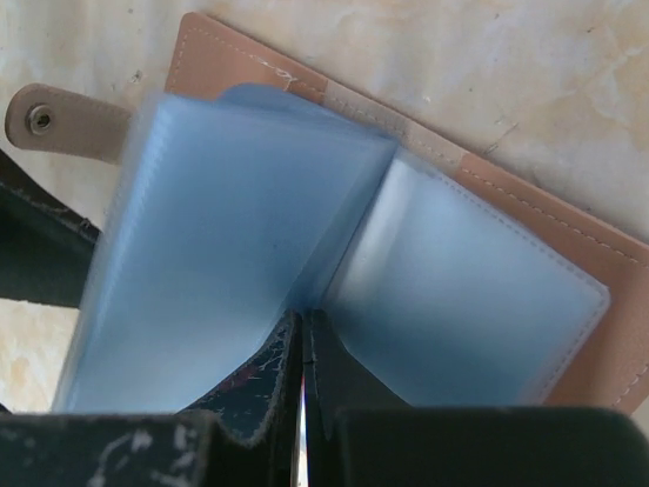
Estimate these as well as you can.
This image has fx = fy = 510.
what is distance of the surface at [410, 326] to the camera
Give it in centimetres. Format: JSON Answer: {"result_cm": 13.0}
Who is nearer to the camera, the surface at [8, 17] or the surface at [544, 13]? Format: JSON Answer: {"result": "surface at [544, 13]"}
which of the surface at [322, 107] and the surface at [581, 124] does the camera see from farther away
Format: JSON Answer: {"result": "surface at [322, 107]"}
From this vantage point, how far off is the surface at [219, 226]? Give it in centimetres. Format: JSON Answer: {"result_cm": 11.3}
Tell me how far it is between the surface at [544, 13] and the surface at [219, 226]. Give it in centimetres. Format: JSON Answer: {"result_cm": 8.5}
How far away does the surface at [111, 331] sit from the point where this was shot? Give it in centimetres. Format: JSON Answer: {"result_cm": 11.3}
Taking depth into account, what's the distance between the surface at [111, 331] and the surface at [322, 107]? Give it in centimetres. Format: JSON Answer: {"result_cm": 8.0}
